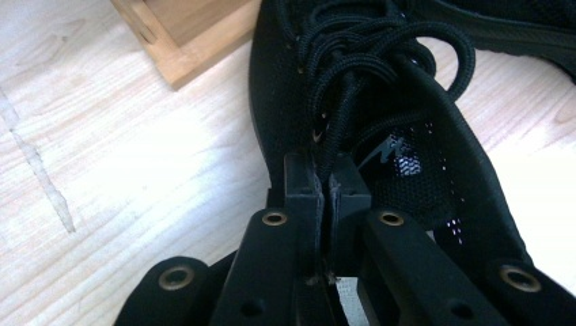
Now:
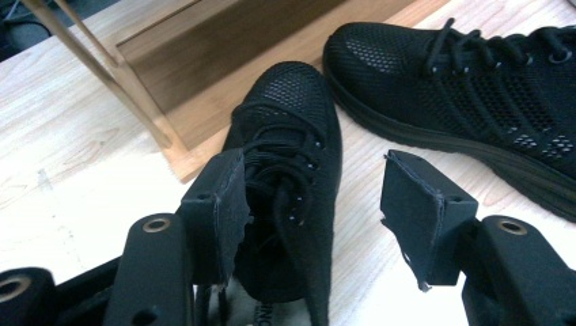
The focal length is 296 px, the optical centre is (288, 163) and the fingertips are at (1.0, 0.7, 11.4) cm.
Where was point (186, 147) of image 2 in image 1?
[176, 42]
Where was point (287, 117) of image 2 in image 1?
out of view
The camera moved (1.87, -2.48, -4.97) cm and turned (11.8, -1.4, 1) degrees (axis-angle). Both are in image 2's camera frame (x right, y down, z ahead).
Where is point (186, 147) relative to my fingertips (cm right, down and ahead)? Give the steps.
In image 1: (176, 42)
Lens distortion: small
Without the rotation = (176, 42) rotated by (-11.8, 1.4, -1) degrees = (189, 111)
Shift in y = 111 - 147 = -36 px
Pixels from centre = 111 - 163 = -52 px
Depth = (focal length * move down - pixels from centre * move ahead) / shift = (296 * (-2.48) - (-52) * (-4.97)) / (-36) = (-734.08 - 258.44) / (-36) = -992.52 / (-36) = 27.6 cm
Right of the camera = (x - centre x) * depth / focal length = (186 - 288) * 27.6 / 296 = -9.5 cm
Down from the camera = (y - centre y) * depth / focal length = (147 - 163) * 27.6 / 296 = -1.5 cm
Offset = (right, down, depth) - fingertips = (-9.5, -1.5, 27.6) - (1.0, 0.7, 11.4) = (-10.5, -2.2, 16.2) cm
Between the fingers? no
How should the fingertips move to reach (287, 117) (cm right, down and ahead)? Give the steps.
In image 1: out of view, so can't triangulate
Depth ≈ 20.4 cm
Right of the camera = (x - centre x) * depth / focal length = (287 - 288) * 20.4 / 296 = -0.1 cm
Down from the camera = (y - centre y) * depth / focal length = (117 - 163) * 20.4 / 296 = -3.2 cm
Offset = (right, down, depth) - fingertips = (-0.1, -3.2, 20.4) - (1.0, 0.7, 11.4) = (-1.1, -3.9, 9.0) cm
Between the fingers? no
